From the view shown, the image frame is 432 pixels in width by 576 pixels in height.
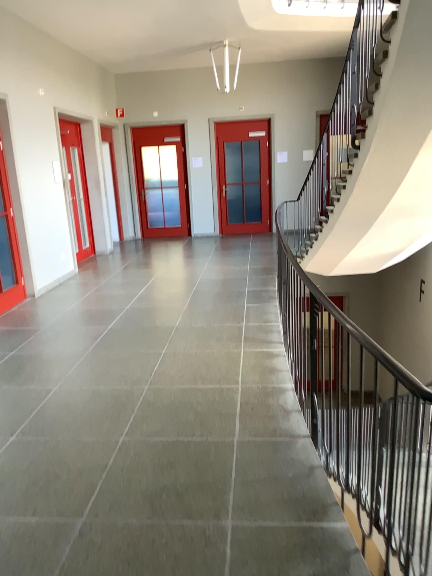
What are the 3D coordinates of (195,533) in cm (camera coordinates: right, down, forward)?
(-8, 111, 210)

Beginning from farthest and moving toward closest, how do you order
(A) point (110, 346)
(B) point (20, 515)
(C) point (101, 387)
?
(A) point (110, 346) → (C) point (101, 387) → (B) point (20, 515)

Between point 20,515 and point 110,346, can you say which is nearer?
point 20,515

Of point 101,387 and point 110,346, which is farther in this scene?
point 110,346

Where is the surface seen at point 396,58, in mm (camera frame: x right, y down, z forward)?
(1184, -1460, 3119)

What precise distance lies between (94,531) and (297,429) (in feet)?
4.27

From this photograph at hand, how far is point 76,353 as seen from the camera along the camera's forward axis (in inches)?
164

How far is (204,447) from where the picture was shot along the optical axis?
271 centimetres

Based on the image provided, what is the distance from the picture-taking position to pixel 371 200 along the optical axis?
4.77 metres

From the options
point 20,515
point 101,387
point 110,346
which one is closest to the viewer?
point 20,515

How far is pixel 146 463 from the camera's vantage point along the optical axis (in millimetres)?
2586

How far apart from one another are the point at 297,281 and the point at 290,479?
1.42 meters

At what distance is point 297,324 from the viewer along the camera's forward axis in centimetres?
329

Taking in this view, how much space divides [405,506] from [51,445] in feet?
6.31

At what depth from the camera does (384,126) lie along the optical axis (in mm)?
3729

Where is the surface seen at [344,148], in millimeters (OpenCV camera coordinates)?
(1227, -1264, 4527)

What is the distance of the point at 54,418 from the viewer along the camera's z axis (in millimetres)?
3086

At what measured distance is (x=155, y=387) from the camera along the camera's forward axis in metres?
3.50

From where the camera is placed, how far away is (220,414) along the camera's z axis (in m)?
3.09

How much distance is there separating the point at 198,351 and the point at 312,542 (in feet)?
7.41

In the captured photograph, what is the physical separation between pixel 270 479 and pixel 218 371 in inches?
53.9

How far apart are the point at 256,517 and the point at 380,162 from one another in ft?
10.4
